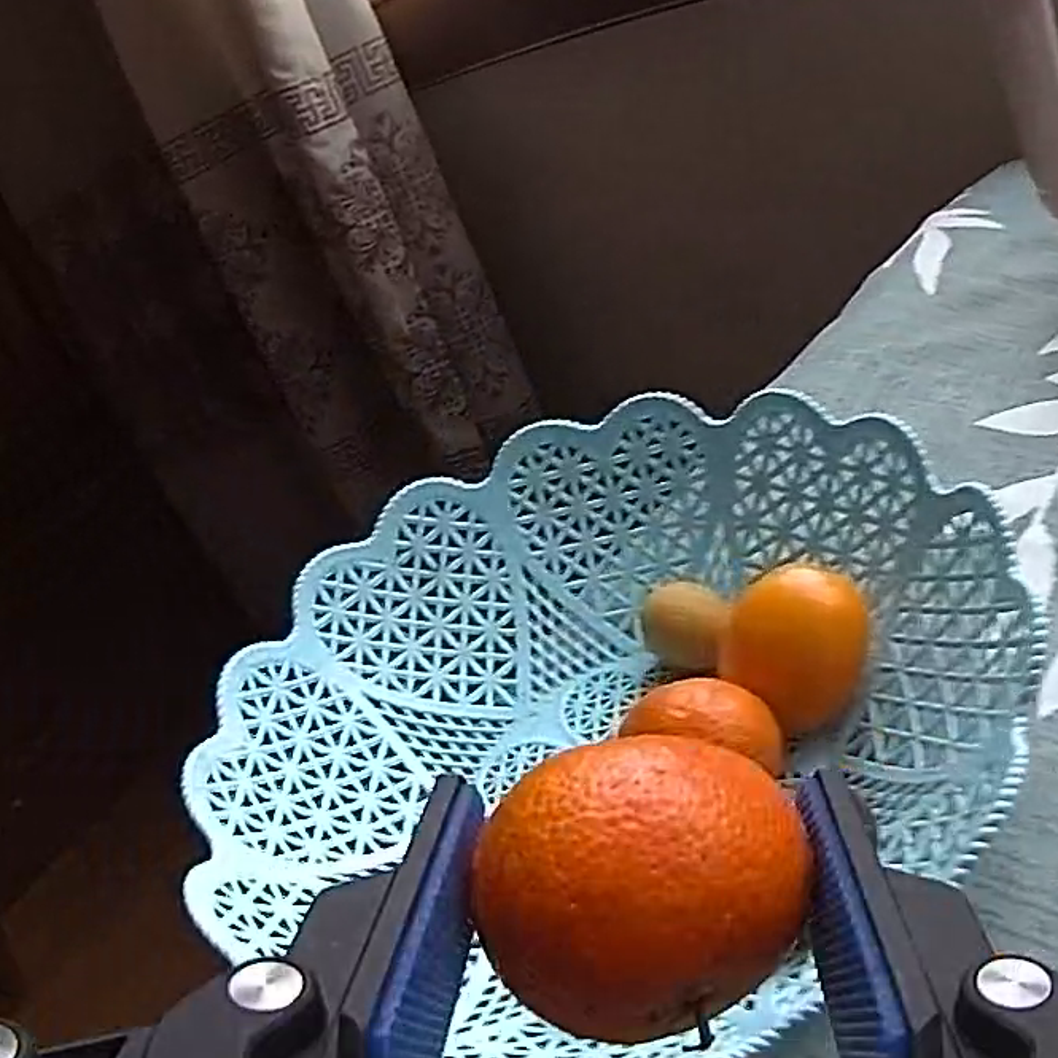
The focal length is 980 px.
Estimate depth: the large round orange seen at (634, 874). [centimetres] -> About 9.7 cm.
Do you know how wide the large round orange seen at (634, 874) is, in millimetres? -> About 38 mm.
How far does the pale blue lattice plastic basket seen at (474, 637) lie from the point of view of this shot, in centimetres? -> About 31.3 cm.
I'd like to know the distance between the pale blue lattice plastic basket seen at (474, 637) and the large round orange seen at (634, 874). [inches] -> About 8.7 in.
